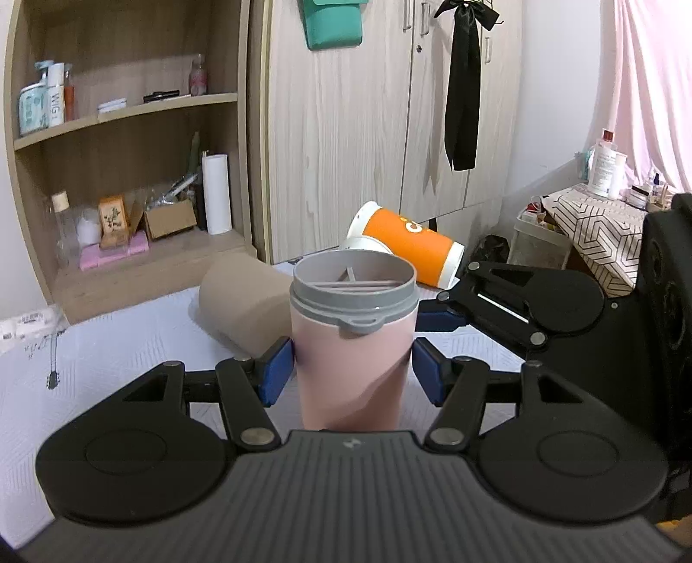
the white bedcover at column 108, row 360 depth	238 millimetres.
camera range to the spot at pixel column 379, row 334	123 millimetres.
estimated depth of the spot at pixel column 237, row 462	50 millimetres.
